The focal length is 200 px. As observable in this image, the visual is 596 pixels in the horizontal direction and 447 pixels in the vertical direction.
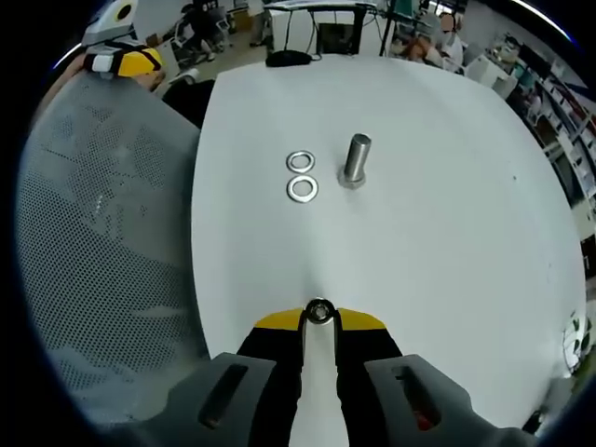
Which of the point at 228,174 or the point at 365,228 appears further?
the point at 228,174

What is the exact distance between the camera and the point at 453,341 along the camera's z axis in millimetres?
151

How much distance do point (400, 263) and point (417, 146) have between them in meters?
0.185

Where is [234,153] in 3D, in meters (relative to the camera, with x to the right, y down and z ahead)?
(-0.109, -0.096, 0.246)

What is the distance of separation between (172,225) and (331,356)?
0.240 m

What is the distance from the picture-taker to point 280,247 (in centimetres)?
19.6

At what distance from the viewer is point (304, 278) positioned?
18.4 centimetres

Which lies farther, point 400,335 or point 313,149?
point 313,149

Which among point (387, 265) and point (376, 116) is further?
point (376, 116)

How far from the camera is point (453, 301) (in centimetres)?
17.0

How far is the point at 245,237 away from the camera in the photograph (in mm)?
199

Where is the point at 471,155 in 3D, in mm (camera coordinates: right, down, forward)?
(293, -125, 261)

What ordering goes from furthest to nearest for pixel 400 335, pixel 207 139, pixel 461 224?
pixel 207 139 > pixel 461 224 > pixel 400 335

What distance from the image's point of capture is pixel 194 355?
0.537ft

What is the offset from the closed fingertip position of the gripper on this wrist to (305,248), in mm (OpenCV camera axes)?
(-18, -30, 68)

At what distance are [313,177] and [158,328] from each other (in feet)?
0.852

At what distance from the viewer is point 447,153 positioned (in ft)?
0.838

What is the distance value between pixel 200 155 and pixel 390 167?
27.1cm

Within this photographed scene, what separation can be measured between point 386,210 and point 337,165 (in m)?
0.082

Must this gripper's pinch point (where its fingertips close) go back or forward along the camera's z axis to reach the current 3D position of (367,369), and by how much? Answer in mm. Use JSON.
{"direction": "back", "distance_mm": 77}

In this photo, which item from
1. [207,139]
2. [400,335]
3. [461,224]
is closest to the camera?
[400,335]

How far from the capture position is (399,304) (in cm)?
17.3

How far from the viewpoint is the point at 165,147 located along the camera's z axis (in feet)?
0.686

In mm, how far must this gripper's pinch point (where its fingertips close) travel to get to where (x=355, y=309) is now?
60

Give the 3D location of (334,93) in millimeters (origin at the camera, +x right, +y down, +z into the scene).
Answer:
(40, -237, 306)

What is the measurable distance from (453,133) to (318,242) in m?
0.336

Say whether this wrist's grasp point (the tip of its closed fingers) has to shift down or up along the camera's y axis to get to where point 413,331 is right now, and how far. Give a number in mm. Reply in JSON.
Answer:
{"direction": "down", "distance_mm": 57}
